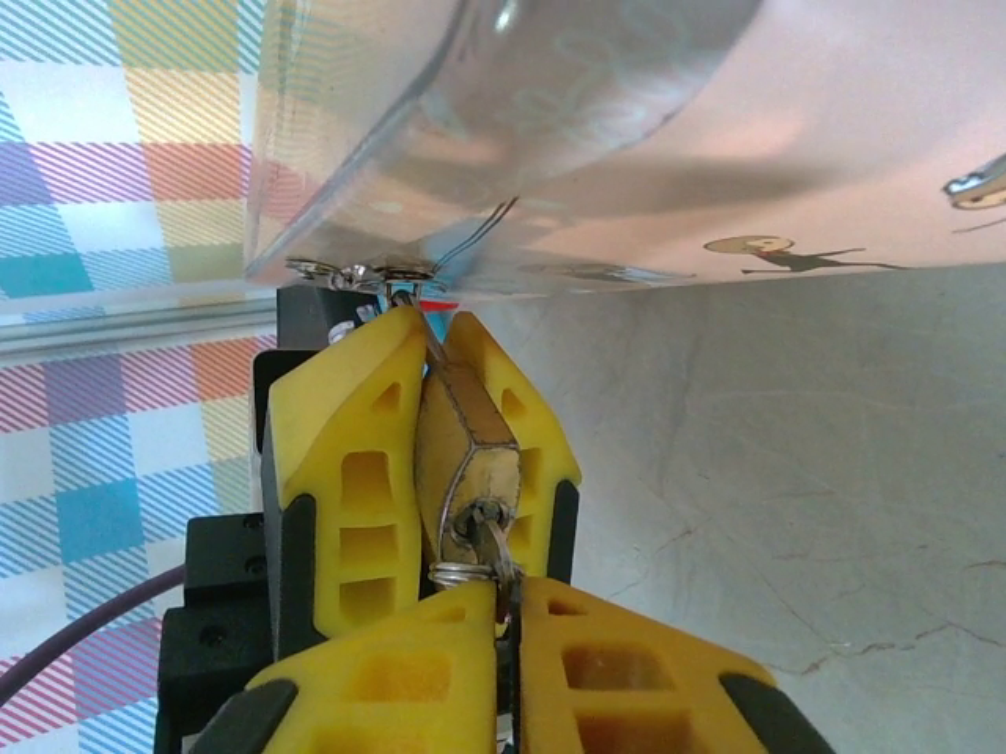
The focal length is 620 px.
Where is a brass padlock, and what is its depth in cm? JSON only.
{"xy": [467, 448], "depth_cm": 9.2}
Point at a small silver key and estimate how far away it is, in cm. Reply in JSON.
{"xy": [500, 553], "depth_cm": 9.0}
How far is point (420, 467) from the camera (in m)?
0.109
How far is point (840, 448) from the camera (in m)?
0.155
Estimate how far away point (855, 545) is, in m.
0.155
